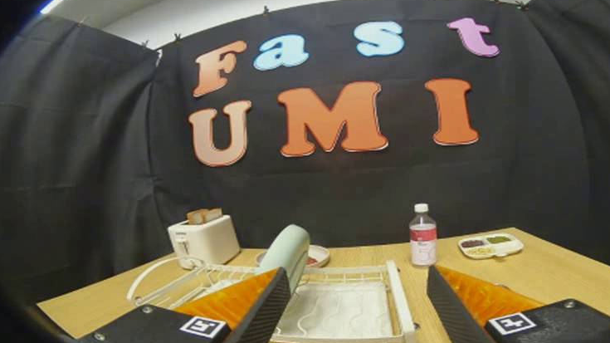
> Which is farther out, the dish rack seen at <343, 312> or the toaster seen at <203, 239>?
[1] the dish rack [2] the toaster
2
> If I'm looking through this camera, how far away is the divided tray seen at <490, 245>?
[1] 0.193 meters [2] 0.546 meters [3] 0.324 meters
2
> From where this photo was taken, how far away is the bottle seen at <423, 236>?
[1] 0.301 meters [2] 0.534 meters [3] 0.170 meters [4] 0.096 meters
2
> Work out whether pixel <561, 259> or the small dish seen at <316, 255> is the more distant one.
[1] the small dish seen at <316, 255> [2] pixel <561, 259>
1
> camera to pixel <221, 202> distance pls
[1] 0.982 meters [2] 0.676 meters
1
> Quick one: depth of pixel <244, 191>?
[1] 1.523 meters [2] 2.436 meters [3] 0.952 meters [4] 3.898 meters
3
